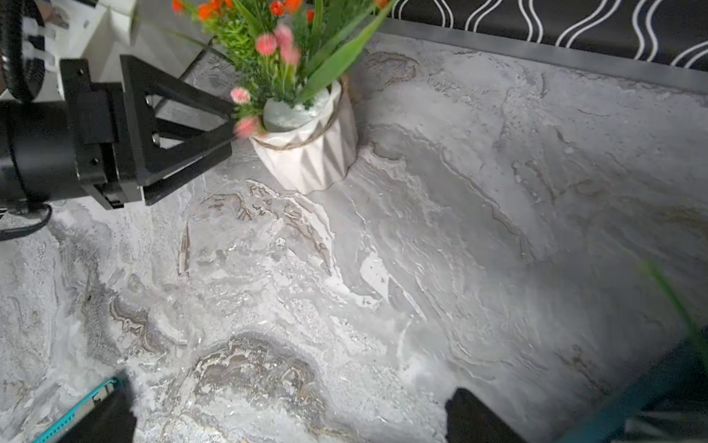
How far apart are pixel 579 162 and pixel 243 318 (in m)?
0.29

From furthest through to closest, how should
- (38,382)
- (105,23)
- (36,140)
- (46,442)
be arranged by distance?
(38,382)
(46,442)
(105,23)
(36,140)

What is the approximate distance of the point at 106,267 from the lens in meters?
0.32

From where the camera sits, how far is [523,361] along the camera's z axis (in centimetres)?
24.8

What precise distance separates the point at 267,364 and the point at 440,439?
130 mm

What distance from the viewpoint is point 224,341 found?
0.907ft

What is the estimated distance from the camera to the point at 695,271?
256mm

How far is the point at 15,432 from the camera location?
0.886 ft

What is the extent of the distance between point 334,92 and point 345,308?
15.5 centimetres

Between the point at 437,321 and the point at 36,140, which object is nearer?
the point at 36,140

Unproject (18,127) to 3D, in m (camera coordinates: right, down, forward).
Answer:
(-0.179, -0.047, 0.153)

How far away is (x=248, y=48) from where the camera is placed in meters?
0.21

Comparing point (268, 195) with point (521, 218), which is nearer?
point (521, 218)

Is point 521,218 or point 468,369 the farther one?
point 521,218

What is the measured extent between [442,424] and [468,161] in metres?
0.19

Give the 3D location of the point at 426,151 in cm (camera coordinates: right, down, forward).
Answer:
(6.0, -5.8, 31.4)

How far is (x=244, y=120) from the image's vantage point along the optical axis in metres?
0.23

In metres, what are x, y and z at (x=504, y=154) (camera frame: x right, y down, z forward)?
(0.118, -0.051, 0.303)

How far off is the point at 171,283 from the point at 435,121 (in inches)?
11.12

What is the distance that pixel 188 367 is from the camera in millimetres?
273

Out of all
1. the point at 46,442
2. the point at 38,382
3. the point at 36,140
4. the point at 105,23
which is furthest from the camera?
the point at 38,382

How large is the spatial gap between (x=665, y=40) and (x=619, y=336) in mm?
229

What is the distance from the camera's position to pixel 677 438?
183mm
